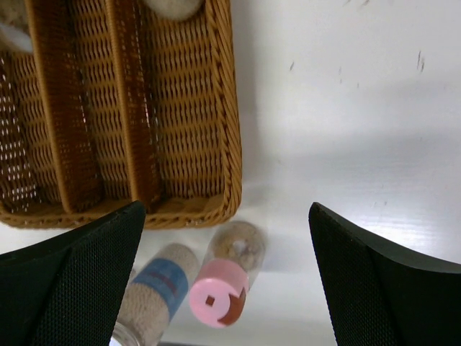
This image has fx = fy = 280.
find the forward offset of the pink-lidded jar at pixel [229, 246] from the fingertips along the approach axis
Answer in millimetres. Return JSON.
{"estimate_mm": 63}
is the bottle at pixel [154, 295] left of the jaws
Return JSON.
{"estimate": true}
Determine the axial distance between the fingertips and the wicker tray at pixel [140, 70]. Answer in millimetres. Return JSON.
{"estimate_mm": 185}
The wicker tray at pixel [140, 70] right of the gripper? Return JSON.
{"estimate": false}
